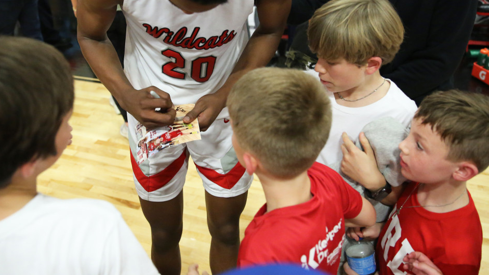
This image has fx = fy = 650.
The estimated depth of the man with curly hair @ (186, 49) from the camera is 1.65 meters.
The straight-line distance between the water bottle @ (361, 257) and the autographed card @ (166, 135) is 0.55 meters.
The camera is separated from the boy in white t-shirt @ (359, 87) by 1.59 meters.
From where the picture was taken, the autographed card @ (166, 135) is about 1.62 meters away.
